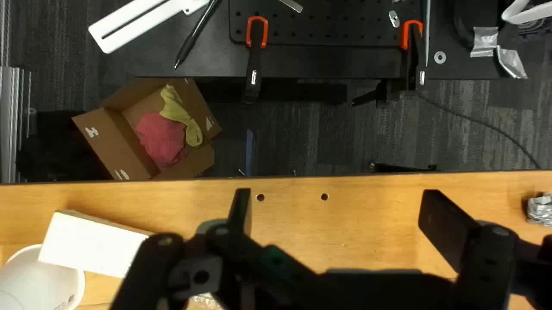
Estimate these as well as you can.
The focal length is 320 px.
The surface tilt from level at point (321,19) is 1°.
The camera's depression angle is 84°.
